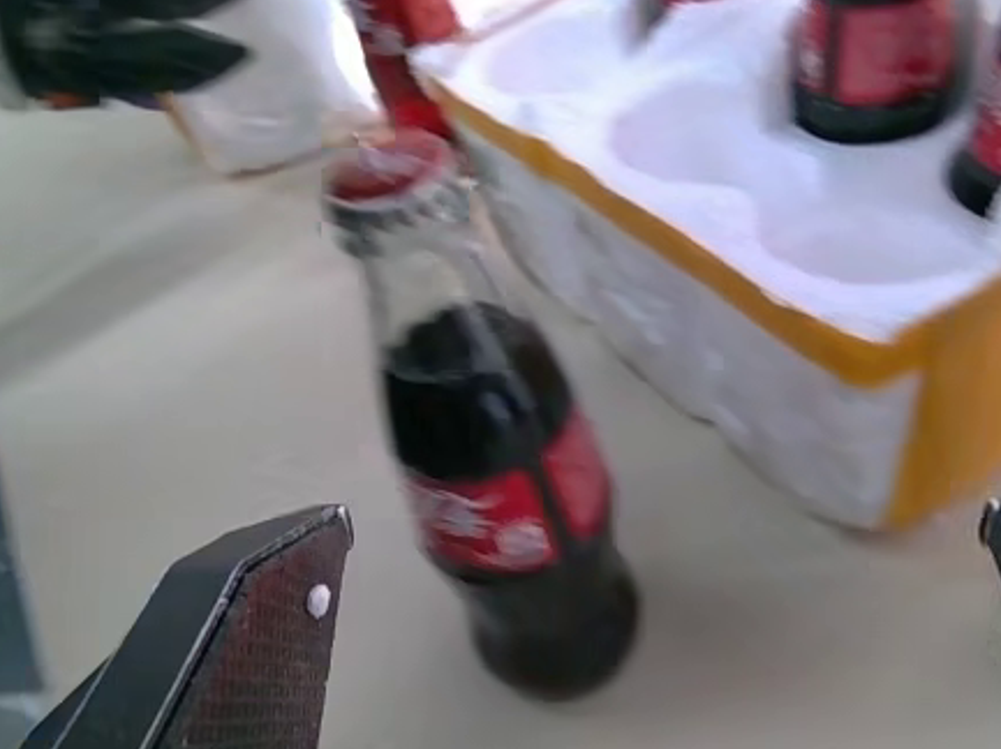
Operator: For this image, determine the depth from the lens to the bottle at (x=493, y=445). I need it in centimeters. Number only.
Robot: 21.0
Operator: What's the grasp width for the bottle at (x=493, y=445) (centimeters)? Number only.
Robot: 4.5
